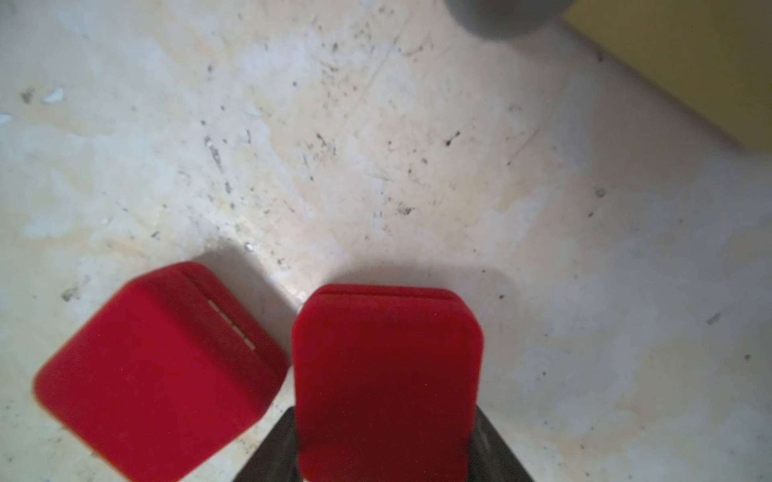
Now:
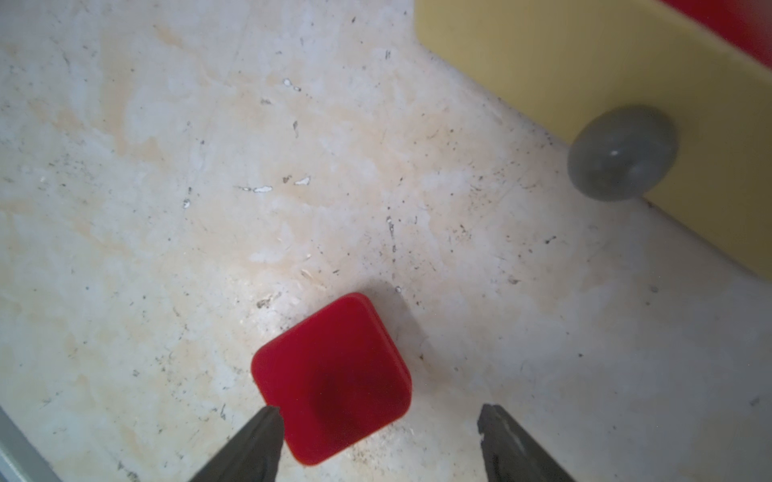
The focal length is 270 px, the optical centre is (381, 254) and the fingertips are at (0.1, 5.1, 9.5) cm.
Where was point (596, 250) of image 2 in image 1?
[519, 145]
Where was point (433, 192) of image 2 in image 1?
[265, 84]
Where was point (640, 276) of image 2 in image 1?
[583, 175]
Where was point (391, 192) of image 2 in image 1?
[200, 94]
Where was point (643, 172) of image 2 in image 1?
out of view
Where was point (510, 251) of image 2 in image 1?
[396, 165]
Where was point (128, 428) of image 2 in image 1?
out of view
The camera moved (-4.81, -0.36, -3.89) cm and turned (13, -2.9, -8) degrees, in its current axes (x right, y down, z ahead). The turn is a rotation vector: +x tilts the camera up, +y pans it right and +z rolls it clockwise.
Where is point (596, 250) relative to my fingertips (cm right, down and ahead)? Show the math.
Same point in image 1: (519, 145)
Lens distortion: small
With the camera's turn undone = (519, 145) rotated by (-13, 2.9, 8) degrees = (538, 229)
Parallax in x = 538 - 596 = -58 px
Pixels from centre = 538 - 381 = 157 px
Depth = (focal length * move right - pixels from centre * move ahead) / parallax = (270 * (-4.81) - 157 * (-3.89)) / (-58) = (-1298.7 - (-610.73)) / (-58) = -687.97 / (-58) = 11.9 cm
Right of the camera = (x - centre x) * depth / focal length = (596 - 381) * 11.9 / 270 = 9.5 cm
Down from the camera = (y - centre y) * depth / focal length = (250 - 254) * 11.9 / 270 = -0.2 cm
Offset = (right, down, depth) - fingertips = (9.5, -0.2, 11.9) - (0.1, 5.1, 9.5) = (9.4, -5.3, 2.4) cm
Between the fingers? no
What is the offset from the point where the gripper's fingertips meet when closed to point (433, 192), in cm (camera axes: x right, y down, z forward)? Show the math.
Same point in image 1: (265, 84)
Lens distortion: small
With the camera's turn undone = (265, 84) rotated by (-13, 2.9, 8) degrees = (310, 151)
Parallax in x = 310 - 433 = -123 px
Pixels from centre = 310 - 381 = -71 px
Depth = (focal length * move right - pixels from centre * move ahead) / parallax = (270 * (-4.81) - (-71) * (-3.89)) / (-123) = (-1298.7 - 276.19) / (-123) = -1574.89 / (-123) = 12.8 cm
Right of the camera: about 2.4 cm
Down from the camera: about -2.7 cm
Offset = (right, down, depth) - fingertips = (2.4, -2.7, 12.8) - (0.1, 5.1, 9.5) = (2.3, -7.8, 3.3) cm
Between the fingers? no
